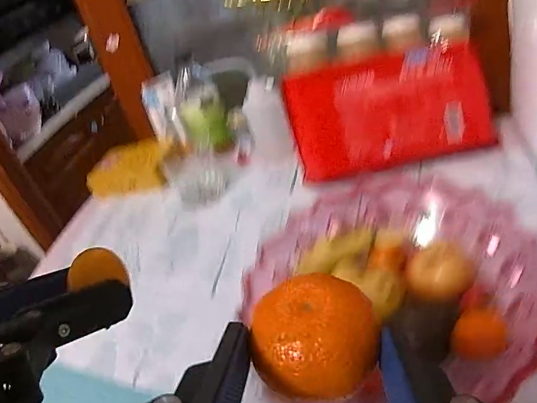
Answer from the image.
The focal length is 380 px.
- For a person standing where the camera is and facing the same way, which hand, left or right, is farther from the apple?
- left
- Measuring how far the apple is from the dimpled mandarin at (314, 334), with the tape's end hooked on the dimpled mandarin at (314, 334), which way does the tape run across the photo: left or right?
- right
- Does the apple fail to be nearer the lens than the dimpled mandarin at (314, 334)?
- yes
